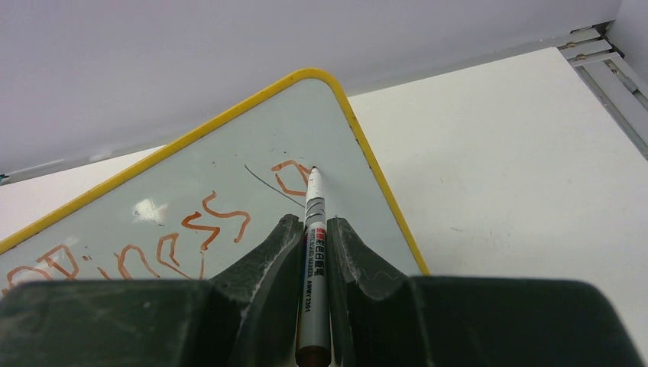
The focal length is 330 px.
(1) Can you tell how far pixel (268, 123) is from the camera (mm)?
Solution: approx. 189 millimeters
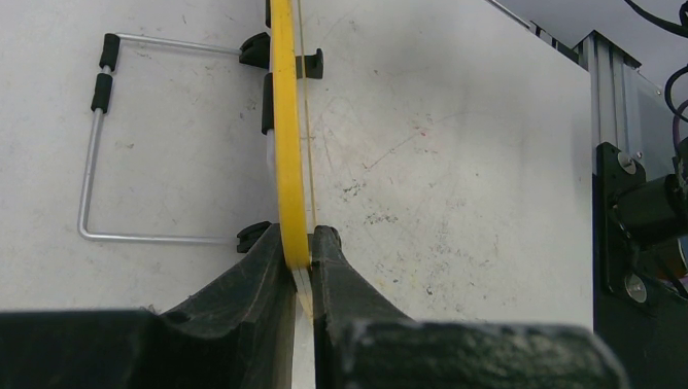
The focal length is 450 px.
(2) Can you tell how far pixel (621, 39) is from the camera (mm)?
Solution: approx. 648 millimeters
